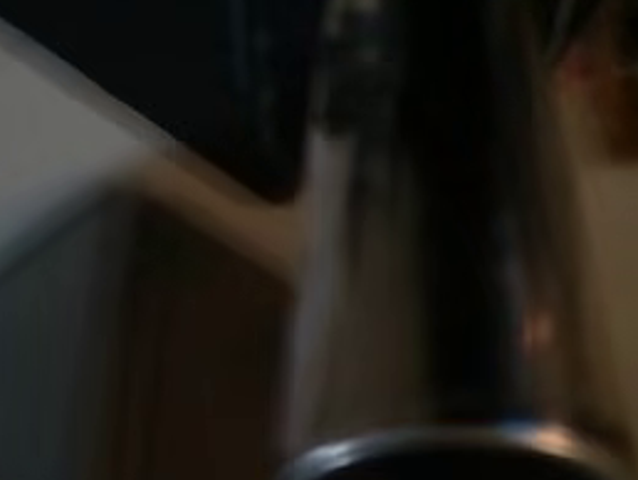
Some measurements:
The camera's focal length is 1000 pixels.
In camera coordinates, the point at column 134, row 312 has a depth of 0.92 metres.
From the viewpoint of this photo, the point at column 114, row 355 is 0.88 metres away.
The distance between the lens and the point at column 124, row 463 is 0.83 metres.
The depth of the point at column 28, row 454 is 0.88 metres.
Seen from the camera, the point at column 102, row 471 lies at a depth of 0.82 metres.
